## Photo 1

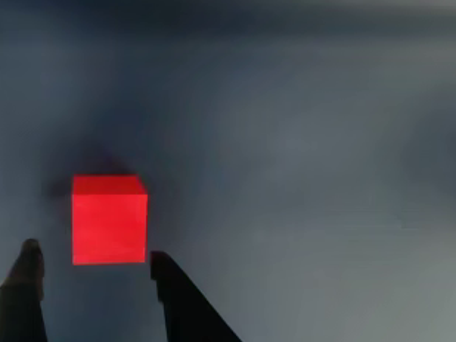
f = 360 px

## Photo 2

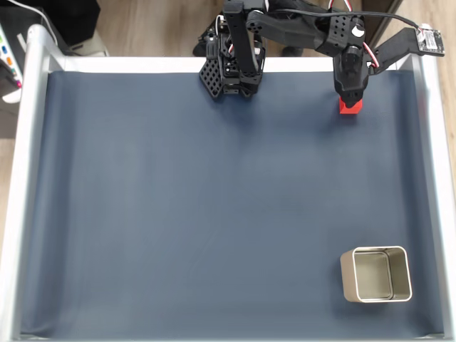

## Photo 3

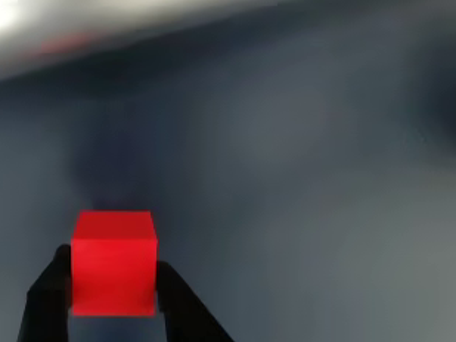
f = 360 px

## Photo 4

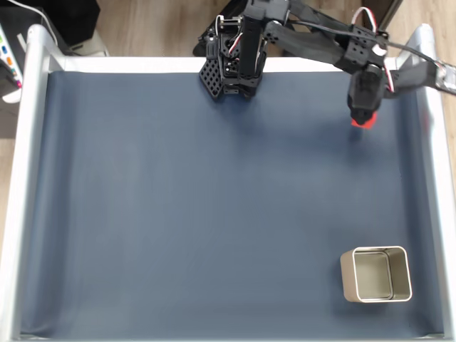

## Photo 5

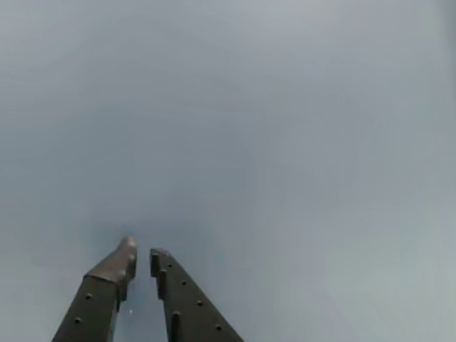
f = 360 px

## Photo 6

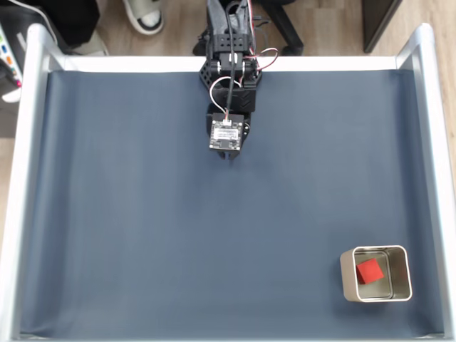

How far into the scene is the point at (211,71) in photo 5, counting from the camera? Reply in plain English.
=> The camera is 0.179 m from the point at (211,71) in photo 5.
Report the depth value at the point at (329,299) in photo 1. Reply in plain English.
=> Approximately 0.208 m.
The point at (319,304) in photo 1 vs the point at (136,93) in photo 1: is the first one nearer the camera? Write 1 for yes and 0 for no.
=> 0
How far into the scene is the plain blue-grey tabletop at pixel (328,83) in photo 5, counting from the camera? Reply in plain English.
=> About 0.189 m from the camera.
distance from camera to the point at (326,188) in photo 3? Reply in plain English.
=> Looks like 0.181 m.
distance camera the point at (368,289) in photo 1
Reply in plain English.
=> 0.214 m from the camera.
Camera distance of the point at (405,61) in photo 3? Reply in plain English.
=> The depth is 0.184 m.
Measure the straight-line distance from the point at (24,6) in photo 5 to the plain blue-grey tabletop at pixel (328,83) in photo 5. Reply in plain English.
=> Around 0.155 m.
